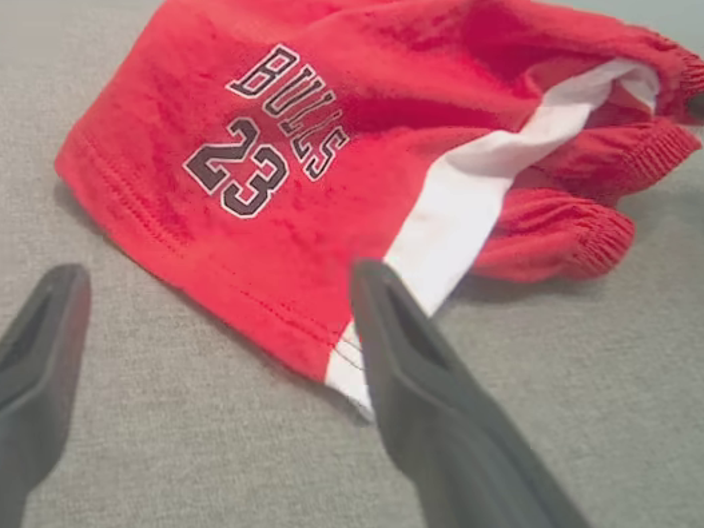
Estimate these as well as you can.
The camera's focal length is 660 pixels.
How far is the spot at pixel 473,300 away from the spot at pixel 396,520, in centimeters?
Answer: Roughly 9.4 centimeters.
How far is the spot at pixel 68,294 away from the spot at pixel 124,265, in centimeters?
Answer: Roughly 14.8 centimeters.
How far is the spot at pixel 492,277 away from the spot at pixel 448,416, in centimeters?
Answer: Roughly 20.6 centimeters.
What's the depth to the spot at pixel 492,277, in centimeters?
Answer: Roughly 28.1 centimeters.
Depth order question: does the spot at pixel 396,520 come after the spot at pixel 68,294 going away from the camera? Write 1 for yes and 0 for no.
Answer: 1
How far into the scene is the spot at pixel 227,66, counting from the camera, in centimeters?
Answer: Roughly 24.1 centimeters.
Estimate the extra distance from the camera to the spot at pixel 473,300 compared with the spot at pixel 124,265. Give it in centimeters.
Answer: Roughly 3.7 centimeters.
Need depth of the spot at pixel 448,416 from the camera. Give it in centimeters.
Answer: Roughly 7.9 centimeters.
